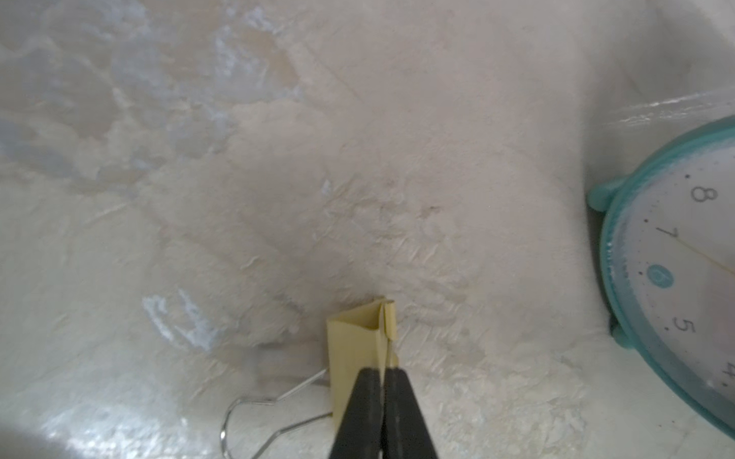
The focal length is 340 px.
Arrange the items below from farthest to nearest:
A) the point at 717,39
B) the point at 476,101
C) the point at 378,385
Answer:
the point at 717,39 → the point at 476,101 → the point at 378,385

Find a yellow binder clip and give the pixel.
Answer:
(354, 344)

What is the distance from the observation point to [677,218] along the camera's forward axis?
5.23 inches

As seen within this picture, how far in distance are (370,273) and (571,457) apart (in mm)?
145

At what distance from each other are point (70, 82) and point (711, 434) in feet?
1.20

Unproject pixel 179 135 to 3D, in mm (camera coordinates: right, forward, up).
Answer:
(-59, 108, 28)

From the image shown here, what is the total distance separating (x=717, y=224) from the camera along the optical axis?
12.4 centimetres

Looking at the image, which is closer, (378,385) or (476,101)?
(378,385)

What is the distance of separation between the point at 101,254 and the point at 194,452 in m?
0.07

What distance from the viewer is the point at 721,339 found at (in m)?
0.13

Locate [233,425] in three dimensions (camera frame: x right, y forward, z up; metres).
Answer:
(-0.044, 0.122, -0.060)

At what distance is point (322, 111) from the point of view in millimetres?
123

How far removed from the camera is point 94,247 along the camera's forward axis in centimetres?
10.4

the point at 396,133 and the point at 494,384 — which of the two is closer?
the point at 396,133

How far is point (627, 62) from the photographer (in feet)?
0.58

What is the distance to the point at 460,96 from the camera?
0.14 meters

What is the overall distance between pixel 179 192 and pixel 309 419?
8.6cm

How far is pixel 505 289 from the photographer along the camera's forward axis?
15.7cm
